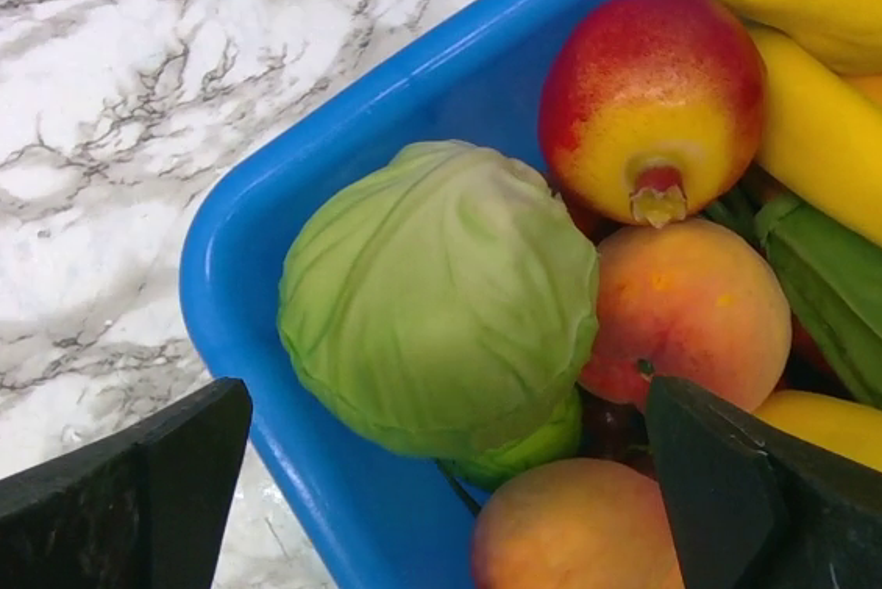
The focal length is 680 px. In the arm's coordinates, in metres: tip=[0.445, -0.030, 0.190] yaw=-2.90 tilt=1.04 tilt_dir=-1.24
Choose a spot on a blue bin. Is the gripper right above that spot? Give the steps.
Blue bin: pixel (375, 505)
Where the gripper would land: (471, 393)
Error right in the image ≈ -0.033 m
Error up in the image ≈ -0.033 m
Image right, in the arm's axes = (cos(yaw), sin(yaw)) = (cos(-2.90), sin(-2.90)) = (-0.971, -0.239)
Image up, in the arm's axes = (-sin(yaw), cos(yaw)) = (0.239, -0.971)
Move = error right × image right + error up × image up = -0.033 × (-0.971, -0.239) + (-0.033) × (0.239, -0.971) = (0.024, 0.040) m
Goal = tip + move = (0.445, -0.030) + (0.024, 0.040) = (0.469, 0.010) m
Length of the move = √(0.024² + 0.040²) = 0.047 m
Lined up (within 0.02 m)? 0.047 ≥ 0.02, so no
